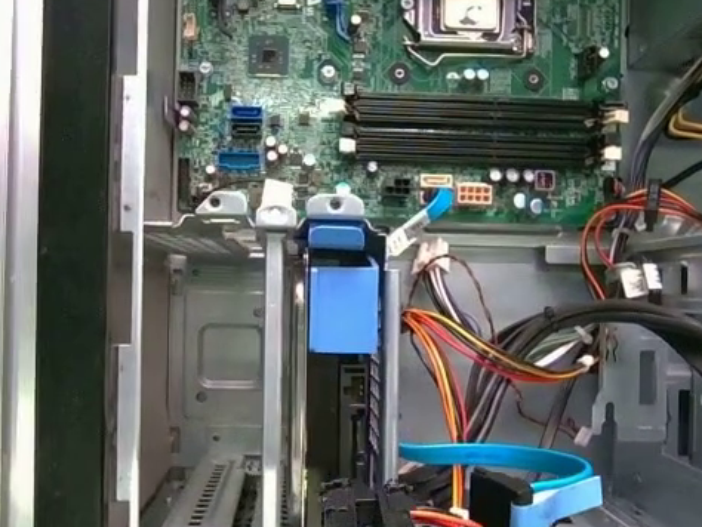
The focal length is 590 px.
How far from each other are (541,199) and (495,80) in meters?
0.07

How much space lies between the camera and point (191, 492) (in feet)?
0.86

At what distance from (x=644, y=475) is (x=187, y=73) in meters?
0.32

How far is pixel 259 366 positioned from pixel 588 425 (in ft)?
0.63

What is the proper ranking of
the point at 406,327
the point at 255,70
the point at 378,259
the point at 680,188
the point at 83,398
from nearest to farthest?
1. the point at 83,398
2. the point at 378,259
3. the point at 406,327
4. the point at 255,70
5. the point at 680,188

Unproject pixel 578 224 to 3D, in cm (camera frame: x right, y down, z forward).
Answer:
(12.7, -2.2, 33.6)

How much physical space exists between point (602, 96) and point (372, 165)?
132mm

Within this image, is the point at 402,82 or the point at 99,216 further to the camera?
the point at 402,82

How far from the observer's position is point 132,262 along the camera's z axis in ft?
0.55

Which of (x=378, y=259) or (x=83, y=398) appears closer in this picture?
(x=83, y=398)

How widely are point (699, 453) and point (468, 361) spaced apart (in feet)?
0.37

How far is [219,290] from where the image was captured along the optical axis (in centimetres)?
33.1

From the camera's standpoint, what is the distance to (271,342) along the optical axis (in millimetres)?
181

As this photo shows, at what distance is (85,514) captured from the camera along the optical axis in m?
0.15

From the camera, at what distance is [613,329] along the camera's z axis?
0.29 m

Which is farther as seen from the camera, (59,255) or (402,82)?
(402,82)

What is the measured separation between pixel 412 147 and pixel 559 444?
7.49 inches

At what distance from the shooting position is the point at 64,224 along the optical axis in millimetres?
157

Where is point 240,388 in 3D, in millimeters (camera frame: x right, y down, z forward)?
(-63, 72, 329)

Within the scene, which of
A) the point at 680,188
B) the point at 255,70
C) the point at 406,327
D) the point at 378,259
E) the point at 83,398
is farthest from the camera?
the point at 680,188

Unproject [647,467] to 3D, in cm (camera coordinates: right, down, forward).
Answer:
(15.5, 10.6, 30.6)

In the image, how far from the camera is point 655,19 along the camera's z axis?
333 millimetres

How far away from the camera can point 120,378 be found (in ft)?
0.53
